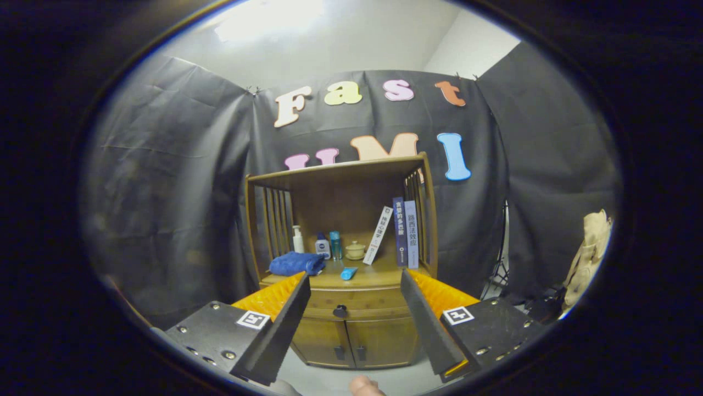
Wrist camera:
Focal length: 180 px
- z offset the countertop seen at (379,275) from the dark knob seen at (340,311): 10.8cm.
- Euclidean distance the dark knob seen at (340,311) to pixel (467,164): 99.0cm.
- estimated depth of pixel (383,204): 79.7cm.
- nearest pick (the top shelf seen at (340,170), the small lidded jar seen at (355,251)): The top shelf.
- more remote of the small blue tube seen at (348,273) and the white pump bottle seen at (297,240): The white pump bottle.
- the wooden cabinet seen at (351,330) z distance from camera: 42.8cm.
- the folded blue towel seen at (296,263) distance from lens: 53.2cm.
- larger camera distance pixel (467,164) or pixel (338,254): Pixel (467,164).
